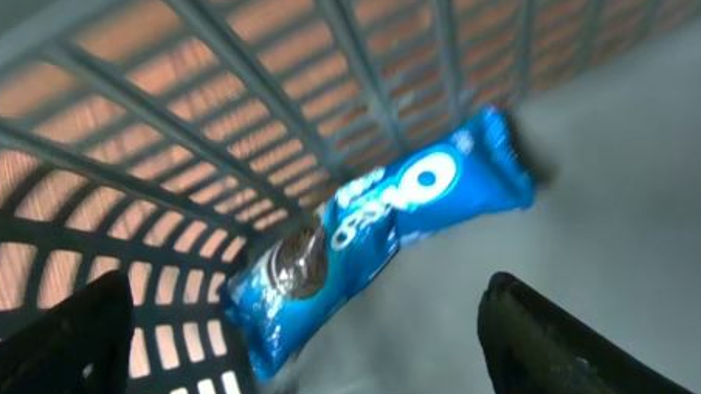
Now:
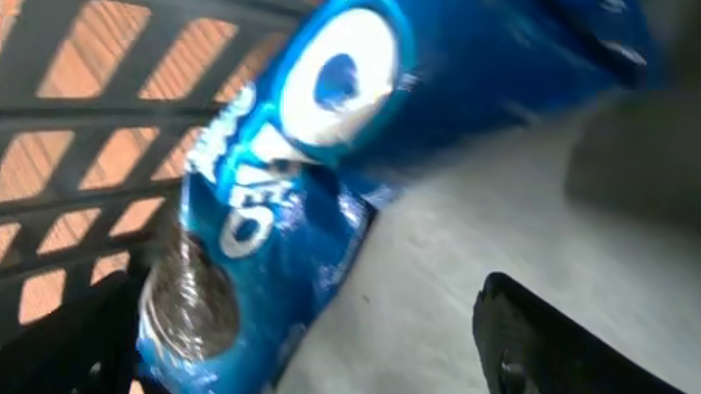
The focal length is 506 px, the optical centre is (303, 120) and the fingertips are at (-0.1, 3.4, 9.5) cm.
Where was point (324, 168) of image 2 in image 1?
[398, 214]
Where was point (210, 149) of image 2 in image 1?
[352, 191]
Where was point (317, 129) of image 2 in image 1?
[411, 194]
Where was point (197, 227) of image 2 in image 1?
[327, 226]
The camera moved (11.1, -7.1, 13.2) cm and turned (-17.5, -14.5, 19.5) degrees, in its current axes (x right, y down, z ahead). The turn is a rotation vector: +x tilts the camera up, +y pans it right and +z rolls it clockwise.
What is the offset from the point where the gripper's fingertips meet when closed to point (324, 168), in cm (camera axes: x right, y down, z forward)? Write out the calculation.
Match in image 1: (398, 214)
Lens distortion: small
Without the rotation = (398, 214) rotated by (17.5, 14.5, -19.5) degrees = (541, -2)
Parallax in x = 541 - 324 = 217 px
Pixels from centre = 541 - 303 = 238 px
Depth = (focal length · move right - pixels from centre · move ahead) / parallax = (506 · 11.1 - 238 · 13.2) / 217 = (5616.6 - 3141.6) / 217 = 2475 / 217 = 11.4 cm
Right of the camera = (x - centre x) · depth / focal length = (324 - 303) · 11.4 / 506 = 0.5 cm
Down from the camera = (y - centre y) · depth / focal length = (168 - 120) · 11.4 / 506 = 1.1 cm
From the fingertips = (right, down, depth) - fingertips = (0.5, 1.1, 11.4) - (-0.1, 3.4, 9.5) = (0.6, -2.3, 1.9) cm
Between the fingers? no
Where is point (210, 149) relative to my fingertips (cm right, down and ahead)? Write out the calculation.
Match in image 1: (352, 191)
Lens distortion: small
Without the rotation = (352, 191) rotated by (17.5, 14.5, -19.5) degrees = (483, -8)
Parallax in x = 483 - 210 = 273 px
Pixels from centre = 483 - 303 = 180 px
Depth = (focal length · move right - pixels from centre · move ahead) / parallax = (506 · 11.1 - 180 · 13.2) / 273 = (5616.6 - 2376) / 273 = 3240.6 / 273 = 11.9 cm
Right of the camera = (x - centre x) · depth / focal length = (210 - 303) · 11.9 / 506 = -2.2 cm
Down from the camera = (y - centre y) · depth / focal length = (149 - 120) · 11.9 / 506 = 0.7 cm
From the fingertips = (right, down, depth) - fingertips = (-2.2, 0.7, 11.9) - (-0.1, 3.4, 9.5) = (-2.1, -2.7, 2.4) cm
Between the fingers? no
